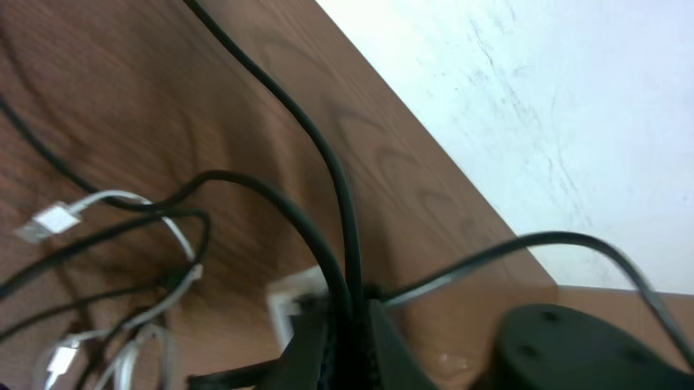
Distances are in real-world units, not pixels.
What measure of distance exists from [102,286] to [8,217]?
0.224ft

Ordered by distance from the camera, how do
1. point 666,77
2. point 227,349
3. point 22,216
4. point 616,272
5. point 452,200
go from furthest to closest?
point 616,272 → point 452,200 → point 666,77 → point 227,349 → point 22,216

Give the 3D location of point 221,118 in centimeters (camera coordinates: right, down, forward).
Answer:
(-11.4, -7.0, 31.4)

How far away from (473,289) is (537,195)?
204 mm

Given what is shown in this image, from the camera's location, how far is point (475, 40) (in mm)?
395

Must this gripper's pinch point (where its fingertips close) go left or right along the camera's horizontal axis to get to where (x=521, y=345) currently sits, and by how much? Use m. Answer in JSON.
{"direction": "right", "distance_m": 0.062}

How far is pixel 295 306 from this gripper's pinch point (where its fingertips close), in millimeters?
56

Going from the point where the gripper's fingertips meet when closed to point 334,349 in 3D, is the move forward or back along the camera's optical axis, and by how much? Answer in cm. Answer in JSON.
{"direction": "back", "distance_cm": 2.0}

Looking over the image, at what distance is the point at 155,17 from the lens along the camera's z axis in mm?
280

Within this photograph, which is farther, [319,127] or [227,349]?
[319,127]

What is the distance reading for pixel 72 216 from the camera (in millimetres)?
232

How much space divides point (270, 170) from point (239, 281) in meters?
0.11

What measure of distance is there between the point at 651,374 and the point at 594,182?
52.4 cm

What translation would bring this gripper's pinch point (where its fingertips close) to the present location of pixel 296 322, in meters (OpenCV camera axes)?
(-0.021, 0.018, 0.051)

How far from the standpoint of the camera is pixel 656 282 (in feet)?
2.59

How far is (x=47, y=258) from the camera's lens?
0.22 m

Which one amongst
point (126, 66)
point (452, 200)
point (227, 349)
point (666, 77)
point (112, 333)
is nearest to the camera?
point (112, 333)

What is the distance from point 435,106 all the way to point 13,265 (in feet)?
1.55

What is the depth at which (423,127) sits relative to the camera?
0.55 metres

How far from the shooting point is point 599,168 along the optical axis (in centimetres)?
51.8

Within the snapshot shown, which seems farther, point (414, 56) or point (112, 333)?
point (414, 56)

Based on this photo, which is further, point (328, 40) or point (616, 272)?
point (616, 272)

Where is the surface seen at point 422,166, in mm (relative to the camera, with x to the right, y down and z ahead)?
(111, -47, 538)

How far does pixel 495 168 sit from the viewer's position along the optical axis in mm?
596

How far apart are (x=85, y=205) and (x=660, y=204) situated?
740mm

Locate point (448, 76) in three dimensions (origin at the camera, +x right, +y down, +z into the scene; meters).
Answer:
(0.127, -0.155, 0.452)

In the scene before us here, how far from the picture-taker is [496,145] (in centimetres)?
54.2
